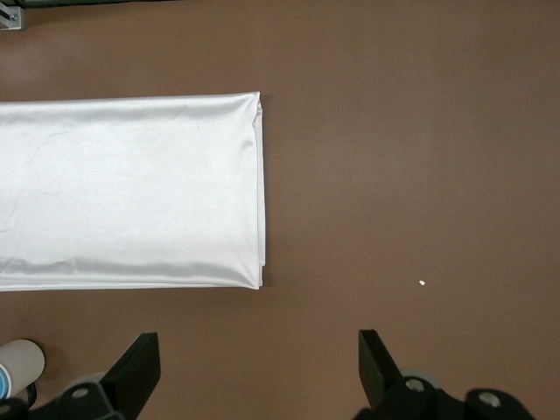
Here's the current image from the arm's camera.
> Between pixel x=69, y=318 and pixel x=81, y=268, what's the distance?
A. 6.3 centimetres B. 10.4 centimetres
B
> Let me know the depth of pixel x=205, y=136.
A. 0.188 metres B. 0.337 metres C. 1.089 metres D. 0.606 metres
D
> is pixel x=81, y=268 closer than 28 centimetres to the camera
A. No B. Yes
A
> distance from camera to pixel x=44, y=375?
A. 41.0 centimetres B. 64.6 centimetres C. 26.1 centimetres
B
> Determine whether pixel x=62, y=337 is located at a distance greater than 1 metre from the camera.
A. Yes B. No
B
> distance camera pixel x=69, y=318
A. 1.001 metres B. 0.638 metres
B
